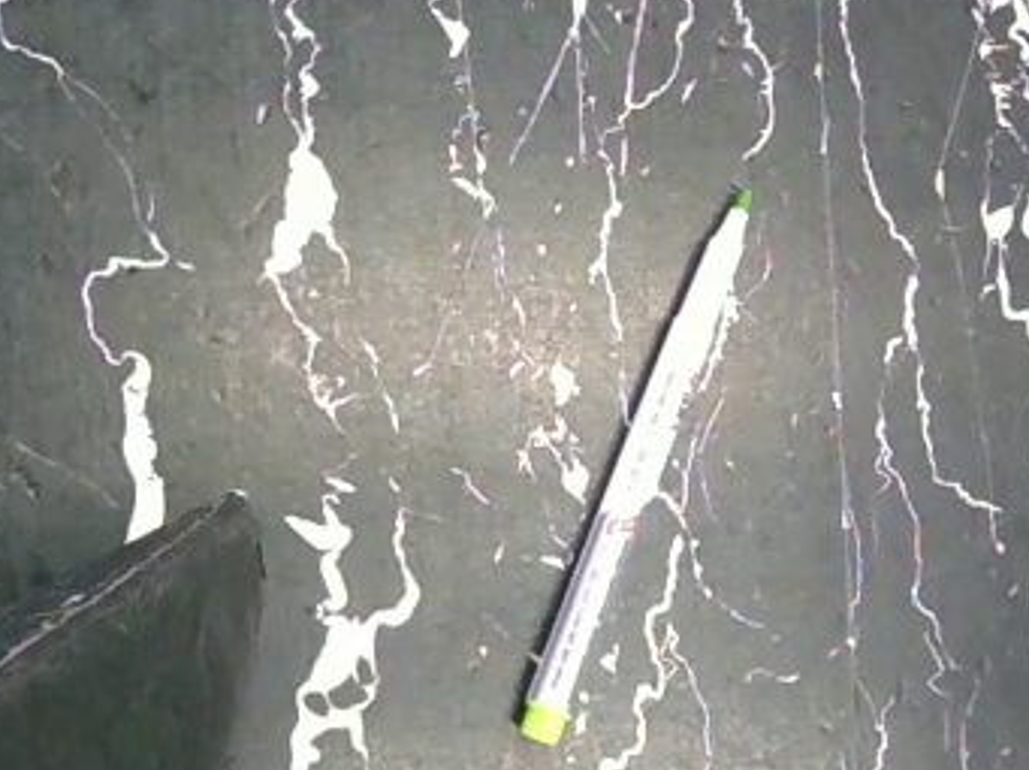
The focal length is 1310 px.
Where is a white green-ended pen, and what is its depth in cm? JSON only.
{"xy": [683, 357], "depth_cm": 30.1}
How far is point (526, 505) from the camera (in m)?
0.294
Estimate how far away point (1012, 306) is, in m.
0.338
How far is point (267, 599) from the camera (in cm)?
27.5
